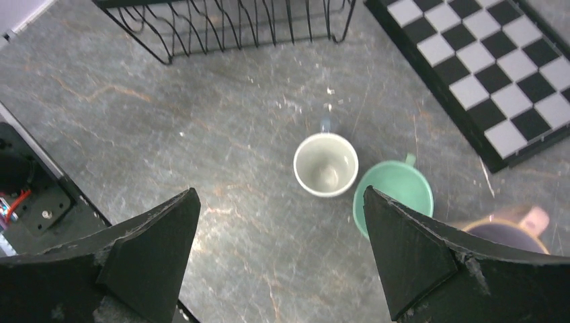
How much farther forward along the tool axis is the light green cup @ <392, 176> than the fingertips? Roughly is fine. Answer in a sentence.
For the fingertips to be even with the light green cup @ <392, 176>, the arm must advance 5 inches.

How far apart sideways are the gripper tips and the white cup @ <325, 161>, and in what direction? Roughly is fine. Answer in a sentence.
I need to move sideways to line up with the white cup @ <325, 161>, and the move is 2 inches to the right.

In the direction the gripper is pointing, how far off is the white cup @ <325, 161>? Roughly is fine. Answer in a sentence.
The approach depth from the fingertips to the white cup @ <325, 161> is about 6 inches.

The light green cup @ <392, 176> is to the right of the end effector, true? (yes/no)
yes

